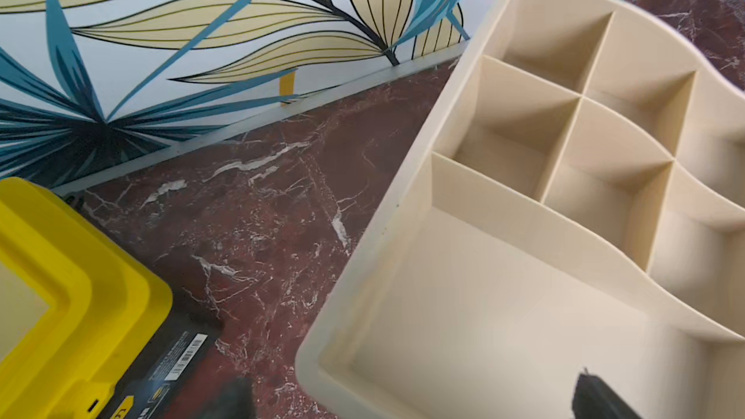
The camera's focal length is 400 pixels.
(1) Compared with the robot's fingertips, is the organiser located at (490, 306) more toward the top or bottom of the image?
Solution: Top.
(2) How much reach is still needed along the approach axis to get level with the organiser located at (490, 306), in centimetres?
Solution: 7.1 cm.
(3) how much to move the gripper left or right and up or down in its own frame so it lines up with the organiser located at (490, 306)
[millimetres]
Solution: Right by 36 mm / down by 45 mm.
